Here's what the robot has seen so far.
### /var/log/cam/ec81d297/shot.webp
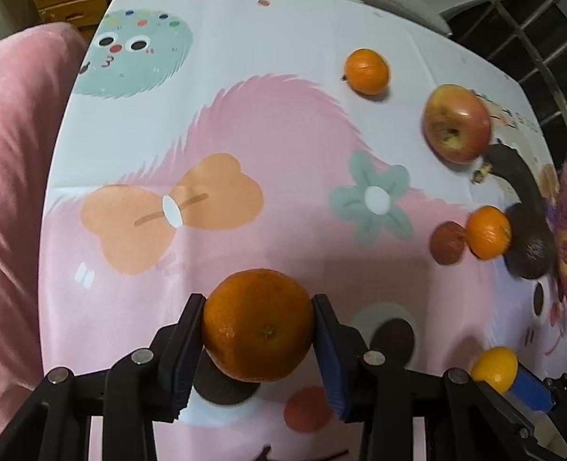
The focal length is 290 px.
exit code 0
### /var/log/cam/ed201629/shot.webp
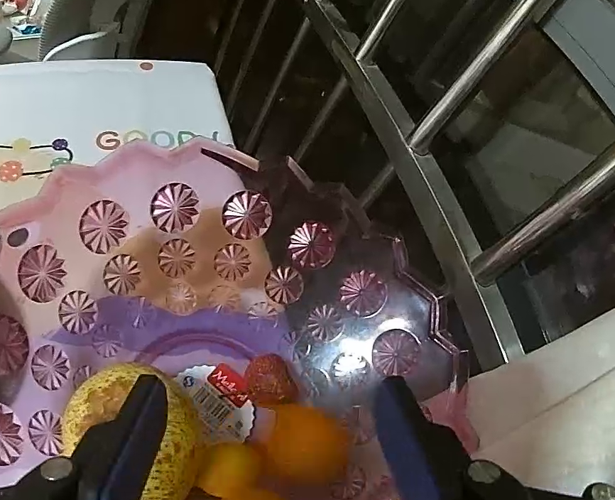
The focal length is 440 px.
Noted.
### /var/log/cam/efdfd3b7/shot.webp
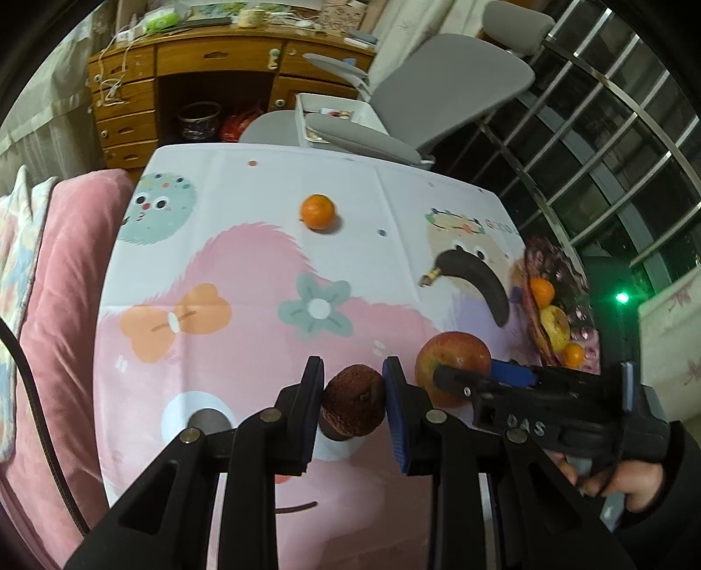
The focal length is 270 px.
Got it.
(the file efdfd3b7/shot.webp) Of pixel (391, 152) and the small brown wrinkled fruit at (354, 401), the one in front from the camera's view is the small brown wrinkled fruit at (354, 401).
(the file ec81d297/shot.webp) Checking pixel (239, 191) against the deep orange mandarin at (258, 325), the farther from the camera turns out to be pixel (239, 191).
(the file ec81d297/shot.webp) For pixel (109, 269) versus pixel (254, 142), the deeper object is pixel (254, 142).
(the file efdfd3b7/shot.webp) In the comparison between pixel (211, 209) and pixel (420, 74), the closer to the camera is pixel (211, 209).
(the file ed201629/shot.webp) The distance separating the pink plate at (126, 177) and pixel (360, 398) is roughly 185 millimeters.
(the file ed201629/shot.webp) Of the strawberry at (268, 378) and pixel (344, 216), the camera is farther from pixel (344, 216).
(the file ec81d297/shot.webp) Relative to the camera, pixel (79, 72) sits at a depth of 165 millimeters.
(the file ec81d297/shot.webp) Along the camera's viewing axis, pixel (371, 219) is 197 millimeters out.
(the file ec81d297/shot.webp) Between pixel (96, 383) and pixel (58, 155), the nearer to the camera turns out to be pixel (96, 383).
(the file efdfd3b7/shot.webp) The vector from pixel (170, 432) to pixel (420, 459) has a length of 204 millimeters.
